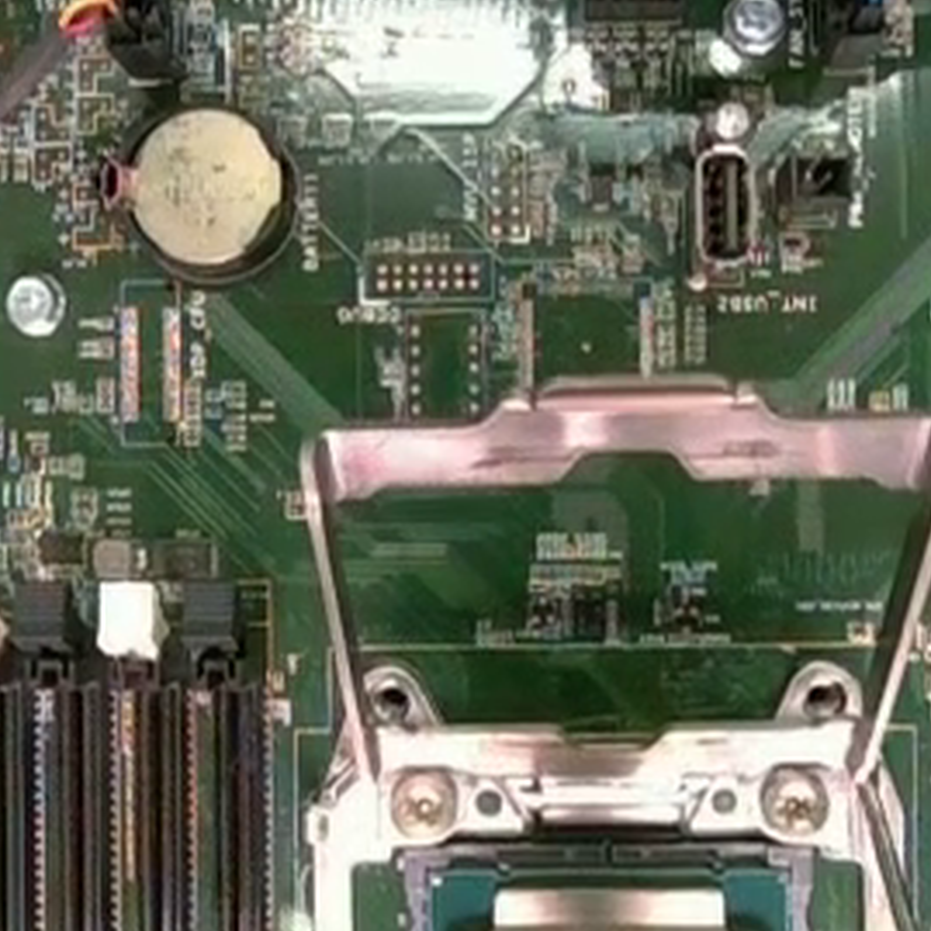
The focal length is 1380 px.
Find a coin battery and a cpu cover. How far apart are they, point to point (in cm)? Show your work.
Coin battery: pixel (202, 192), depth ≈ 17.4 cm
Cpu cover: pixel (624, 444), depth ≈ 12.6 cm
Offset across the image ≈ 6.0 cm
Depth offset = 17.4 - 12.6 = 4.8 cm
Distance = sqrt(offset across the image^2 + depth offset^2) = sqrt(6.0^2 + 4.8^2) = 7.7 cm
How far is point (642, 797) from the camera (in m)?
0.171
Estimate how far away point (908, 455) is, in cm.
12.9
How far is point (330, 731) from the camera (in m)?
0.178
